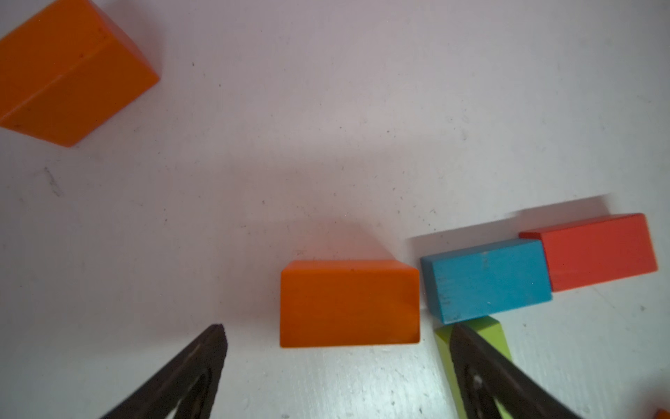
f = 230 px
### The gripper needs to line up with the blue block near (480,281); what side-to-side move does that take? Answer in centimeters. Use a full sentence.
Relative to the jaws, the side-to-side position of the blue block near (480,281) is 7.2 centimeters to the right.

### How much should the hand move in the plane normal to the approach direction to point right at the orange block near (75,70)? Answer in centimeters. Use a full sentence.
The sideways and vertical offset from the gripper's axis to the orange block near (75,70) is 11.3 centimeters to the left and 9.1 centimeters up.

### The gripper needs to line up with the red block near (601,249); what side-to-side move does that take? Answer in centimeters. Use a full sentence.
Relative to the jaws, the side-to-side position of the red block near (601,249) is 13.8 centimeters to the right.

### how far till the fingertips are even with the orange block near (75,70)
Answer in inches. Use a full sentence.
The approach depth from the fingertips to the orange block near (75,70) is about 2.1 inches.

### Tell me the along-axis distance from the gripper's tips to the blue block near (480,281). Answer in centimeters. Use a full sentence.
In the pointing direction, the distance still to close between the jaws and the blue block near (480,281) is 2.7 centimeters.

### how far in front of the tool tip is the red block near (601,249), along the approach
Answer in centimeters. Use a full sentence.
The fingertips would come level with the red block near (601,249) after a forward move of 3.7 centimeters.

